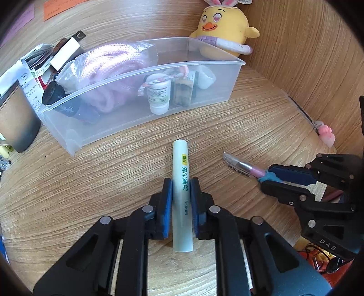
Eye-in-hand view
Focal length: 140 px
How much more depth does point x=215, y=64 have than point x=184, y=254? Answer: 4.9 cm
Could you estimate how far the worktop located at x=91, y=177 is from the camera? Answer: 12.7 cm
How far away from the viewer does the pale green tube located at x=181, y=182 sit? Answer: 11.9 cm
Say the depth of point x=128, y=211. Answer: 11.3 cm
